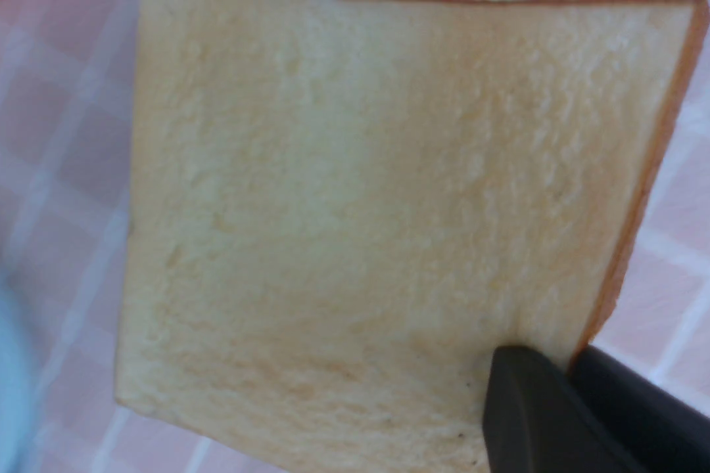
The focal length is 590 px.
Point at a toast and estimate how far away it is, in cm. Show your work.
Position in the image: (390, 198)
Edges: (129, 236), (634, 236)
Apparent size = 634 - 129 = 505 px
Real size ~ 9.6 cm
Distance = focal length * real size / apparent size = 590 * 9.6 / 505 = 11.2 cm
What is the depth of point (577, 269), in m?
0.10
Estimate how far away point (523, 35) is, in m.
0.10
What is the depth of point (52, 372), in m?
0.27
